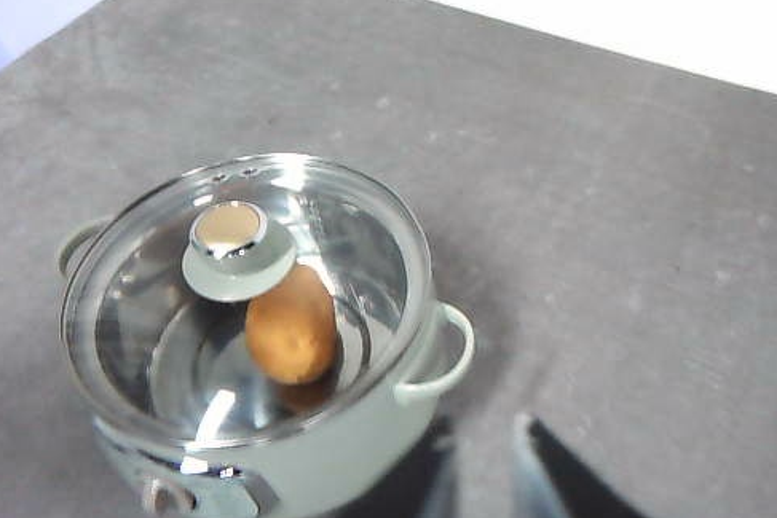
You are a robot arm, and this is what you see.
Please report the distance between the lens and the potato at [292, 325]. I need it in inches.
19.6 in

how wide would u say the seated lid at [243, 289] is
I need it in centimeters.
23.6 cm

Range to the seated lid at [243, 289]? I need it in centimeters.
43.9 cm

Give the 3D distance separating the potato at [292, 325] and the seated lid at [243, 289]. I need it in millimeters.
65 mm

